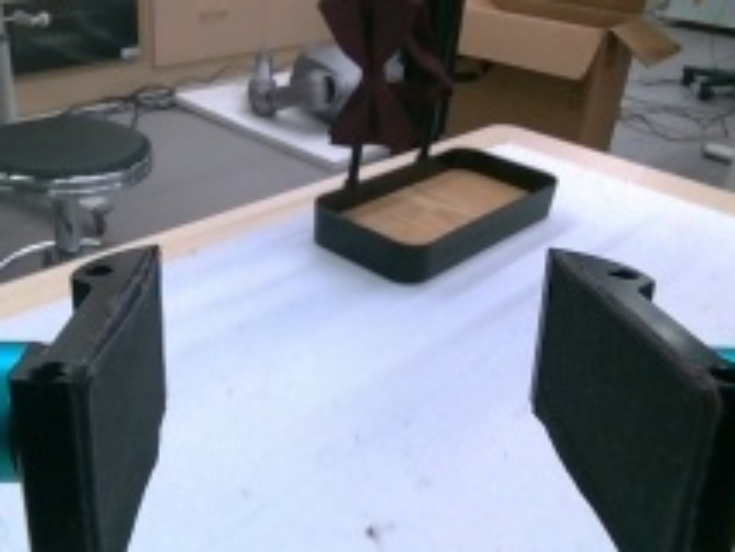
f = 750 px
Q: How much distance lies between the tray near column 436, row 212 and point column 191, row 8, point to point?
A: 2754 mm
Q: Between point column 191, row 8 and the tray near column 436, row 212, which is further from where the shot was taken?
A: point column 191, row 8
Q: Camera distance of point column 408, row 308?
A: 484 mm
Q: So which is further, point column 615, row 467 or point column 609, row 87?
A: point column 609, row 87
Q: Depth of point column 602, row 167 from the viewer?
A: 792 mm
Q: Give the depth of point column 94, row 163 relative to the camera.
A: 1194 mm
